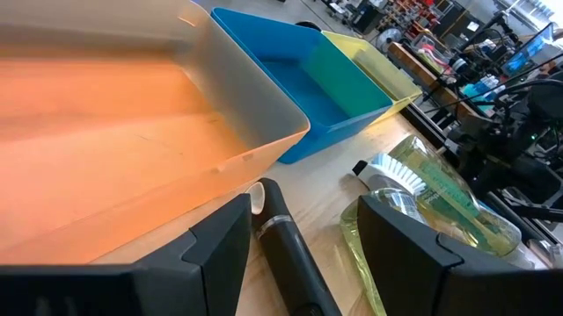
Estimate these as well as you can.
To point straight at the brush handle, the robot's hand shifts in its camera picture down.
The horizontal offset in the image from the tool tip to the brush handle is 0.8 cm to the left.
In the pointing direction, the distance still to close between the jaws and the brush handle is 7.2 cm.
